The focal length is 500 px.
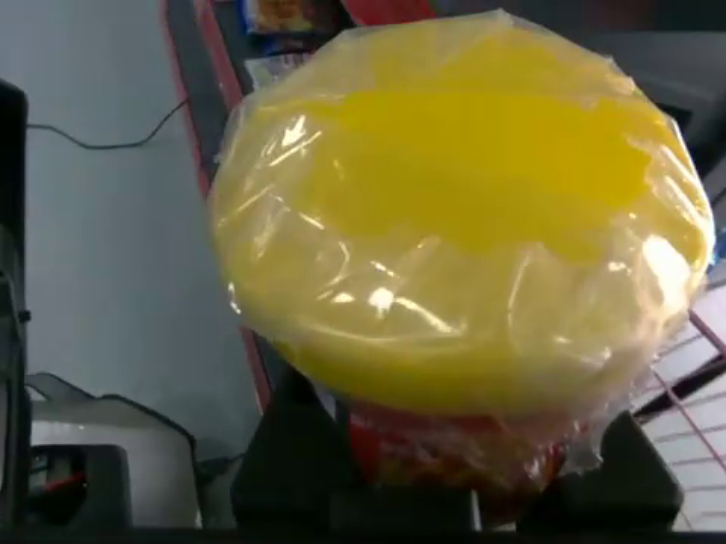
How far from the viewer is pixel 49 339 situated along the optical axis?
1.101 meters

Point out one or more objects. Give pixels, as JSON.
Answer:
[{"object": "held canister", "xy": [463, 212]}]

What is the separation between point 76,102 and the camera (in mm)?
1511

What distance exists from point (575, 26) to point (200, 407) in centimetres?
98.1

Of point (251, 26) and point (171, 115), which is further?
point (171, 115)

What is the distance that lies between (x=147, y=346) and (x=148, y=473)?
41.3 centimetres

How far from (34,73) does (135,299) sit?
3.065ft

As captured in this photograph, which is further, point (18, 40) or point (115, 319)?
point (18, 40)

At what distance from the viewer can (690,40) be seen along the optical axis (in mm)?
306

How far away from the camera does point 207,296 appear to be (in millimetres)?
1188

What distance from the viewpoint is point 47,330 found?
1112 mm

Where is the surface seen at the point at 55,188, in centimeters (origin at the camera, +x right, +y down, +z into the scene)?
(-81.4, -22.3, 134.4)

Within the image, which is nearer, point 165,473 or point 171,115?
point 165,473

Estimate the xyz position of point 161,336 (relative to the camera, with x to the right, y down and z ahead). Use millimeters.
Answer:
(-447, 143, 1120)

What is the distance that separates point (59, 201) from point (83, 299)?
1.084 ft

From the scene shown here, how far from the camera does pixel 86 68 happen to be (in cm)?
159.8

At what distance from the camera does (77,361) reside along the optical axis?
107.6 cm

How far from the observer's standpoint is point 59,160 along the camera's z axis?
140.0cm
